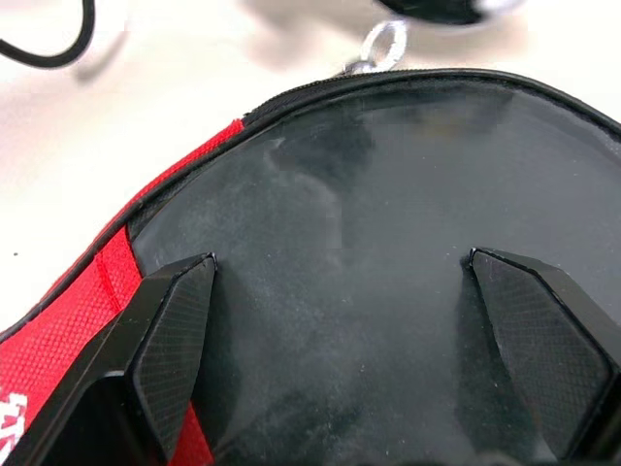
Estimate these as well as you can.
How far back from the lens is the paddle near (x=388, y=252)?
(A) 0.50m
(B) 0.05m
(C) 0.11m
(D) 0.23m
C
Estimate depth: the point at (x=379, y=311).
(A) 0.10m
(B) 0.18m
A
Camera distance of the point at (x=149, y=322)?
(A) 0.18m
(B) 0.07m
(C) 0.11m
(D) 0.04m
B
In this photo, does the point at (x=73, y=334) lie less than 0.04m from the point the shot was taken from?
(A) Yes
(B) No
B
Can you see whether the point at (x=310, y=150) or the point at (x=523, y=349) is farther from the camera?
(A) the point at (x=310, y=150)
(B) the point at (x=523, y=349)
A
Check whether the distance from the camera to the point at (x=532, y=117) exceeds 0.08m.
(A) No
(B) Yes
B
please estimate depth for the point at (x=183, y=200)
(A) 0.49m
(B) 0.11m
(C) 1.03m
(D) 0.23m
B
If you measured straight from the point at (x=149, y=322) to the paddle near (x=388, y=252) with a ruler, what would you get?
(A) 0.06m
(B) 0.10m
A
